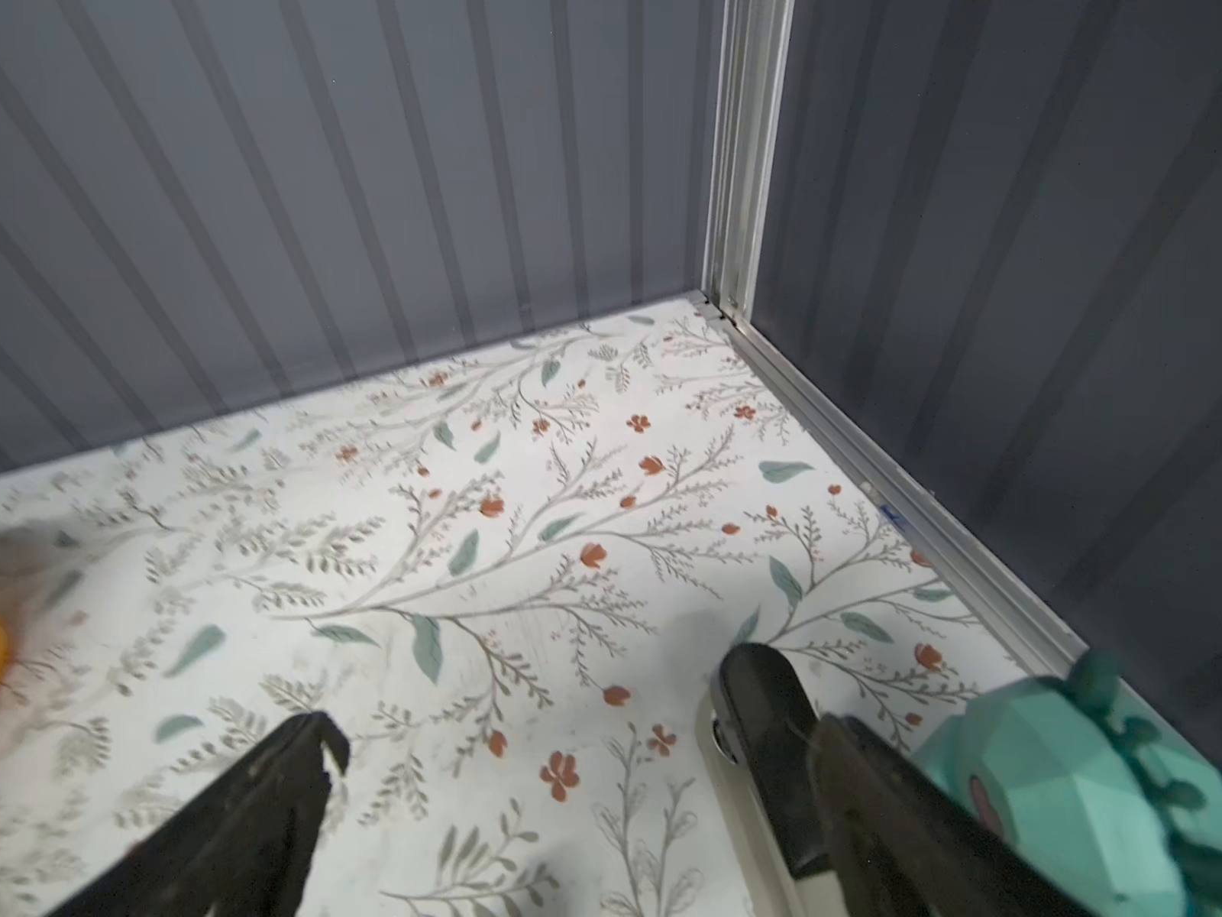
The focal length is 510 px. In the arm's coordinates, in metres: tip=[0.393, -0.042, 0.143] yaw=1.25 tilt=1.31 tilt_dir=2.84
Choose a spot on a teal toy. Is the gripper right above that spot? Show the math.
Teal toy: pixel (1073, 785)
Where the gripper would land: (607, 909)
Offset right in the image: about 0.115 m
Offset up in the image: about 0.006 m
Image right, in the arm's axes = (cos(yaw), sin(yaw)) = (cos(1.25), sin(1.25)) = (0.315, 0.949)
Image up, in the arm's axes = (-sin(yaw), cos(yaw)) = (-0.949, 0.315)
Move = offset right * image right + offset up * image up = 0.115 * (0.315, 0.949) + 0.006 * (-0.949, 0.315) = (0.031, 0.111) m
New position = tip + move = (0.393, -0.042) + (0.031, 0.111) = (0.424, 0.069) m
Distance to move = sqrt(0.031^2 + 0.111^2) = 0.115 m
Lined up (within 0.02 m)? 0.115 >= 0.02, so no
